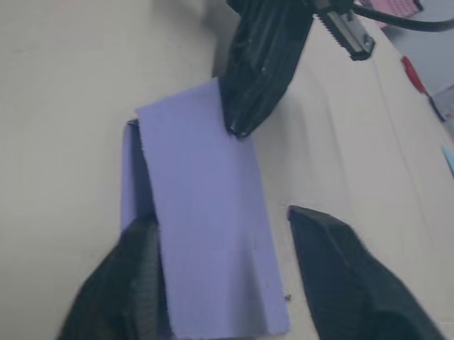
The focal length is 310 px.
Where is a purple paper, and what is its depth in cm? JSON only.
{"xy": [223, 284], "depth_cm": 10.3}
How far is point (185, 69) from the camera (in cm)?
15.9
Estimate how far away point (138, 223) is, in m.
0.083
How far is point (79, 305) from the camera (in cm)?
6.1
